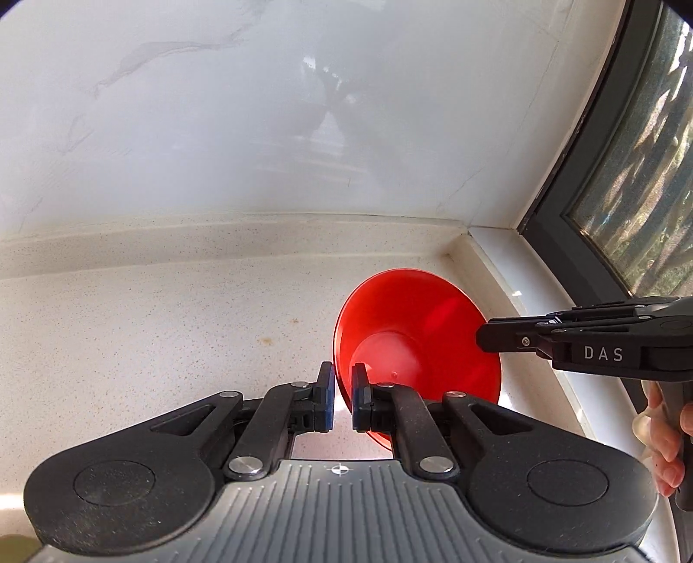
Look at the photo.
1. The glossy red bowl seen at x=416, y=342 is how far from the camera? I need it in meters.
0.203m
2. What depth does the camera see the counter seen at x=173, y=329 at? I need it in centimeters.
26.8cm
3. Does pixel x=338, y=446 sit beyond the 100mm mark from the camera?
Yes
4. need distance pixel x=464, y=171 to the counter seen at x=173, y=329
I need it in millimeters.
341mm
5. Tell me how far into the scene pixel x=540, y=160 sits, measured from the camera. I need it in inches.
13.1in
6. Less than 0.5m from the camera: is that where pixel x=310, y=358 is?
Yes
